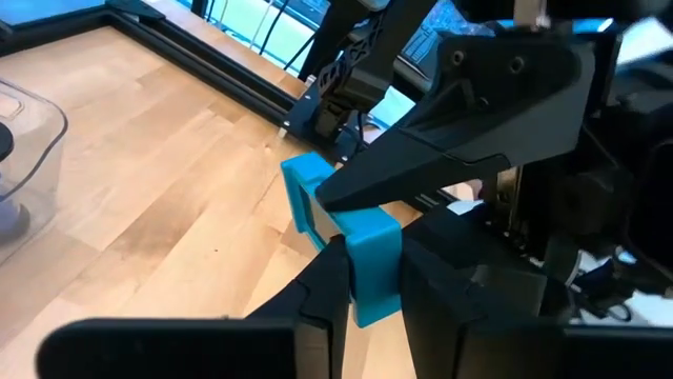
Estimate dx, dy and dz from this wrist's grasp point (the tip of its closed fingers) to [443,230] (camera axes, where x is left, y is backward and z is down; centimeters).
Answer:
(-3.4, -3.5, -0.3)

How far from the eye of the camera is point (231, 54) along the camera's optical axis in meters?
0.612

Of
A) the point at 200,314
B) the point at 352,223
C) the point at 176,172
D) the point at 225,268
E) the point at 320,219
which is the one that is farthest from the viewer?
the point at 176,172

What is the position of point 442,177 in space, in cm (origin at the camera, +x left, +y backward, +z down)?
(-3.0, -9.9, -0.5)

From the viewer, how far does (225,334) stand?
0.115ft

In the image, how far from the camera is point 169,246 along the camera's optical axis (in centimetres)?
34.4

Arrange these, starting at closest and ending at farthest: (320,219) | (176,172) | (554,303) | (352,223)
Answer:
(352,223), (320,219), (554,303), (176,172)

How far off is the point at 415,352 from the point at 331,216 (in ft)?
0.143

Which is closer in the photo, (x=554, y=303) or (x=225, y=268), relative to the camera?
(x=554, y=303)

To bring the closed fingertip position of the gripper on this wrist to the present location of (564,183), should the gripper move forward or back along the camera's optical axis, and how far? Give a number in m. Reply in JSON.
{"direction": "forward", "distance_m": 0.019}

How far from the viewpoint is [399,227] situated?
0.300 ft

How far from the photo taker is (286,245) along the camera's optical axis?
0.413 metres

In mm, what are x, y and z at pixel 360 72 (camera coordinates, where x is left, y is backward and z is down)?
(-28, -459, -163)

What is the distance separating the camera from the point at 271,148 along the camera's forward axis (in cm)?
51.3

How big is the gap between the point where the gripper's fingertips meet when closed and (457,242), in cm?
4.7

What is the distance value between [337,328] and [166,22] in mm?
653

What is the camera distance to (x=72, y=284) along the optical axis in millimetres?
283

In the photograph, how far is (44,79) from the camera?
0.398 metres

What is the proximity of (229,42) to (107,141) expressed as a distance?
33.8 cm

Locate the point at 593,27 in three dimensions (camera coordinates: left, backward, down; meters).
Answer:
(-0.080, -0.105, -0.052)

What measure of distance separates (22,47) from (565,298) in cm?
58.9

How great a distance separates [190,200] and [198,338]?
1.270ft

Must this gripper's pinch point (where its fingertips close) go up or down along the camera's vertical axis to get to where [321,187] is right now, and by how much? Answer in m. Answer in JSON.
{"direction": "up", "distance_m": 0.021}

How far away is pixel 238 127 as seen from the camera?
50.8 centimetres

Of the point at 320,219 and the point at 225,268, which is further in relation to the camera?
the point at 225,268

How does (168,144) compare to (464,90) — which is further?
(168,144)

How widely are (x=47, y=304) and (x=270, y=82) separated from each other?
1.515 ft
